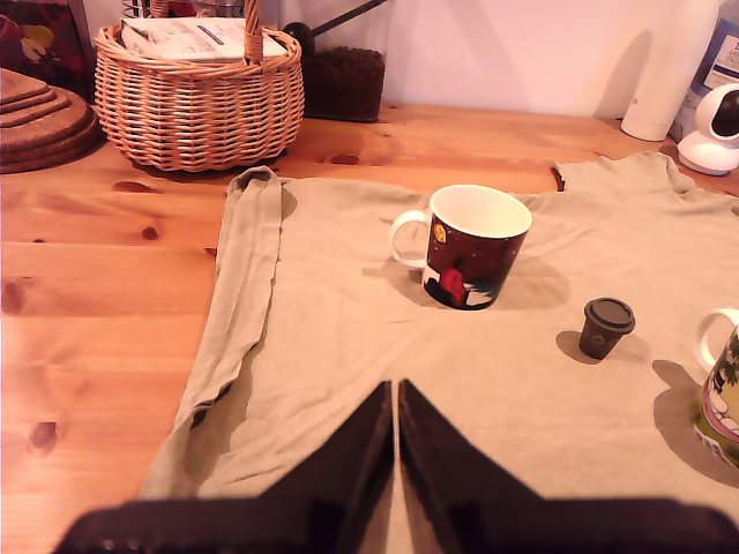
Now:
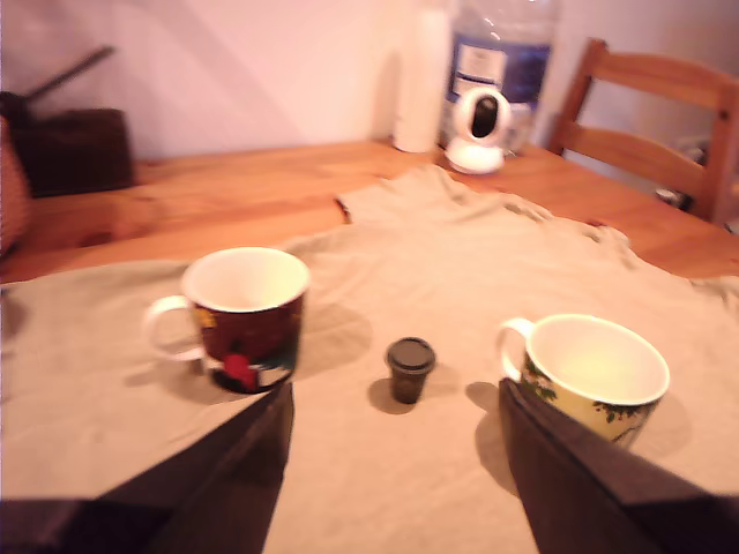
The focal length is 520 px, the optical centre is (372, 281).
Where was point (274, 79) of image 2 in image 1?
[520, 43]
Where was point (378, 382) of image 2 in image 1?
[568, 332]
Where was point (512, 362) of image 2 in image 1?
[709, 350]
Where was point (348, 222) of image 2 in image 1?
[561, 190]
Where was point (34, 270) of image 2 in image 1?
[299, 172]
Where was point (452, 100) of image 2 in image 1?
[699, 93]
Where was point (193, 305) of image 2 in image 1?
[433, 220]
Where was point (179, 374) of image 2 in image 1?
[402, 277]
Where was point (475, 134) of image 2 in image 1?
[717, 131]
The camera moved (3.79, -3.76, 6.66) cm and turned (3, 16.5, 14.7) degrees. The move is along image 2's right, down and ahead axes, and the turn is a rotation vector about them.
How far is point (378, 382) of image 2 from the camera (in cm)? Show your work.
Same point in image 1: (568, 332)
Lens distortion: small
Without the rotation = (568, 332) rotated by (-3, -16.5, -14.7) degrees = (421, 325)
Parallax in y = 325 − 382 = -57 px
Pixels from centre = 325 − 281 = 44 px
Depth = (focal length × move down − pixels from centre × move ahead) / parallax = (520 × (-3.76) − 44 × 6.66) / (-57) = (-1955.2 − 293.04) / (-57) = -2248.24 / (-57) = 39.4 cm
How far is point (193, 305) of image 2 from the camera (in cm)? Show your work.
Same point in image 1: (433, 220)
Lens distortion: small
Without the rotation = (433, 220) rotated by (-3, -16.5, -14.7) degrees = (270, 253)
Parallax in x = 270 − 193 = 77 px
Pixels from centre = 270 − 372 = -102 px
Depth = (focal length × move right − pixels from centre × move ahead) / parallax = (520 × 3.79 − (-102) × 6.66) / 77 = (1970.8 − (-679.32)) / 77 = 2650.12 / 77 = 34.4 cm
